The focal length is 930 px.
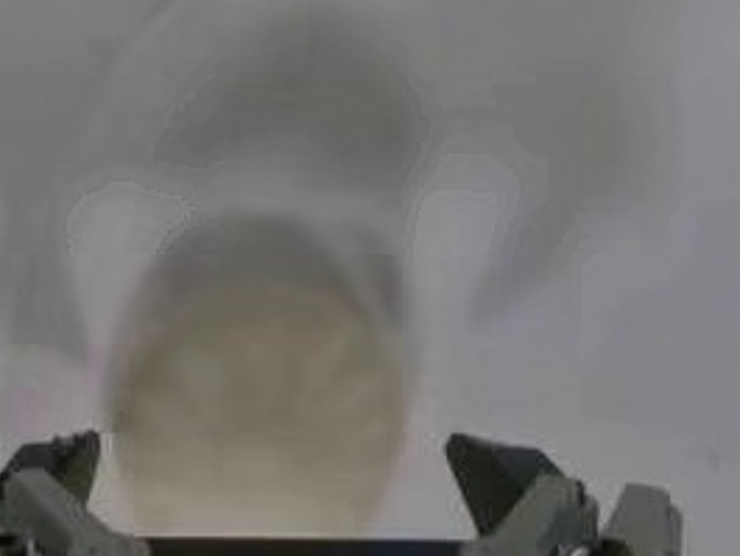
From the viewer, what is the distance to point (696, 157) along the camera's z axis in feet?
0.948

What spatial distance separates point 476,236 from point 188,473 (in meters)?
0.108

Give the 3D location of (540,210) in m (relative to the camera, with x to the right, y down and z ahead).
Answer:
(0.048, -0.020, 0.281)

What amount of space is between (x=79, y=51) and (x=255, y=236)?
0.243 feet

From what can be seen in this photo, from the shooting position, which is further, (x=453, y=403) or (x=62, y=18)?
(x=453, y=403)

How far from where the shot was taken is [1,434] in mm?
242

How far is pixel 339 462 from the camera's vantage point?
23.8 centimetres

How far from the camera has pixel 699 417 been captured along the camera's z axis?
295 mm

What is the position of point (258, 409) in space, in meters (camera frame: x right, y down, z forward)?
(-0.029, 0.033, 0.231)

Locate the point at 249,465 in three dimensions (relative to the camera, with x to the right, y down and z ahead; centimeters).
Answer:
(-3.1, 4.7, 23.1)

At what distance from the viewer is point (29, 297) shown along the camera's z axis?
0.780 ft

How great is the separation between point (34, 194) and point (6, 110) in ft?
0.084

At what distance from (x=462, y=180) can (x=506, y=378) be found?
0.060m

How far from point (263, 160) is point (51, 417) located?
0.092 m

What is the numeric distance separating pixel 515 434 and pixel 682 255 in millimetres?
73

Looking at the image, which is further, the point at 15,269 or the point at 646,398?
the point at 646,398

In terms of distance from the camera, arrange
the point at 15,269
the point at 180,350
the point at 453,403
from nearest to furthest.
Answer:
the point at 180,350 → the point at 15,269 → the point at 453,403

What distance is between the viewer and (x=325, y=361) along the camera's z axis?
9.33 inches

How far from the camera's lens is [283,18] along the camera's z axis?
0.250 meters

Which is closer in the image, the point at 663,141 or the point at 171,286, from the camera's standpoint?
the point at 171,286

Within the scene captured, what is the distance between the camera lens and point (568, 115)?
0.279 meters

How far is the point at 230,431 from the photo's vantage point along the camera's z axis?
23.1 cm

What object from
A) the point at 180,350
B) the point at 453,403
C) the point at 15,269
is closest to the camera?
the point at 180,350
